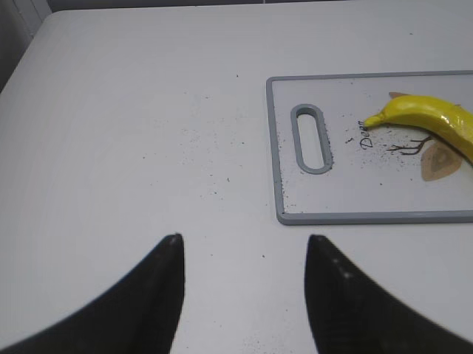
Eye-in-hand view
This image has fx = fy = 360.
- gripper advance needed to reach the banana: 0.302 meters.
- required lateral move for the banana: Right.
